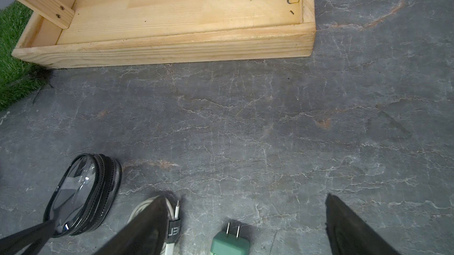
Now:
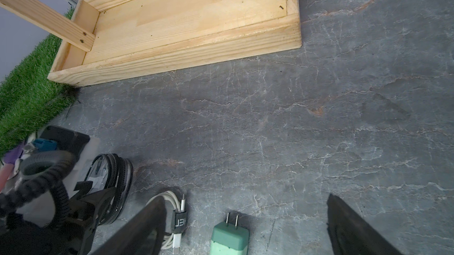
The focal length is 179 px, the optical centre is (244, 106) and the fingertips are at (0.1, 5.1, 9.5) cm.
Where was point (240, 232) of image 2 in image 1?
[241, 243]
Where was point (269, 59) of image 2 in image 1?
[276, 64]
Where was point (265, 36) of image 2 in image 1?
[278, 40]
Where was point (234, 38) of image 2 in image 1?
[245, 38]
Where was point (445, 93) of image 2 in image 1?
[443, 117]
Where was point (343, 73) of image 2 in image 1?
[350, 87]
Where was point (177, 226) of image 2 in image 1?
[171, 235]
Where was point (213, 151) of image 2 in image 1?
[212, 155]
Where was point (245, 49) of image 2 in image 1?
[253, 51]
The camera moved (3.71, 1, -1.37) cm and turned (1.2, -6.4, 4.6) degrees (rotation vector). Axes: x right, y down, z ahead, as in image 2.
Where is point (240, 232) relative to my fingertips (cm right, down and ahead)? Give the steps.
Match in image 1: (241, 243)
Lens distortion: small
Without the rotation = (241, 243) rotated by (-1.2, 6.4, -4.6) degrees = (273, 249)
Disparity in x = 273 - 240 = 33 px
Pixels from centre = 273 - 244 = 29 px
Depth = (focal length * move right - pixels from centre * move ahead) / disparity = (179 * 3.71 - 29 * (-1.37)) / 33 = (664.09 - (-39.73)) / 33 = 703.82 / 33 = 21.3 cm
Right of the camera ~ -0.5 cm
Down from the camera ~ 14.1 cm
From the fingertips = (right, down, depth) - fingertips = (-0.5, 14.1, 21.3) - (0.1, 5.1, 9.5) = (-0.6, 9.0, 11.8) cm
Would the fingertips close on that exact spot? no
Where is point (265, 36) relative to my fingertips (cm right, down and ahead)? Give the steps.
Match in image 1: (278, 40)
Lens distortion: small
Without the rotation = (278, 40) rotated by (-1.2, 6.4, -4.6) degrees = (293, 39)
Disparity in x = 293 - 265 = 28 px
Pixels from centre = 293 - 244 = 49 px
Depth = (focal length * move right - pixels from centre * move ahead) / disparity = (179 * 3.71 - 49 * (-1.37)) / 28 = (664.09 - (-67.13)) / 28 = 731.22 / 28 = 26.1 cm
Right of the camera ~ 3.1 cm
Down from the camera ~ -9.5 cm
From the fingertips = (right, down, depth) - fingertips = (3.1, -9.5, 26.1) - (0.1, 5.1, 9.5) = (3.0, -14.6, 16.6) cm
Would the fingertips close on that exact spot? no
